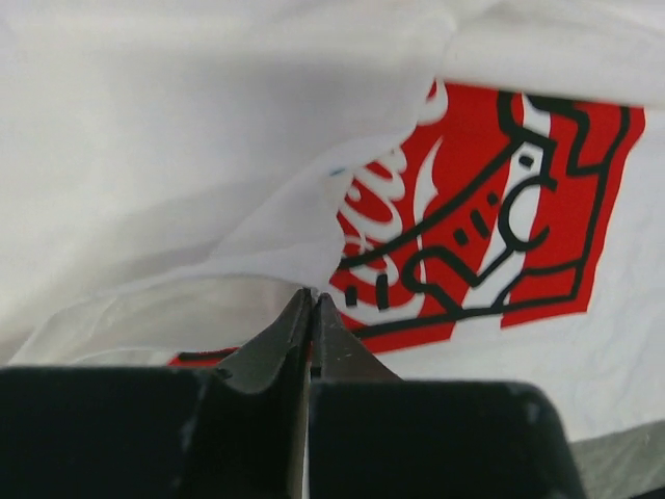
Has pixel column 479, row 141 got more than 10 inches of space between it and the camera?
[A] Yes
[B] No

[B]

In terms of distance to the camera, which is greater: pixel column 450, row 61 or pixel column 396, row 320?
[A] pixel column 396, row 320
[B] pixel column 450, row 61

[A]

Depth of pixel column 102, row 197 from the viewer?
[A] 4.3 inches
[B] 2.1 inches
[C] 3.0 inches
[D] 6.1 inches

[D]

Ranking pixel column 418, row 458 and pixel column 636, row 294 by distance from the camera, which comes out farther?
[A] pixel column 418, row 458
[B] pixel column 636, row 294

[B]

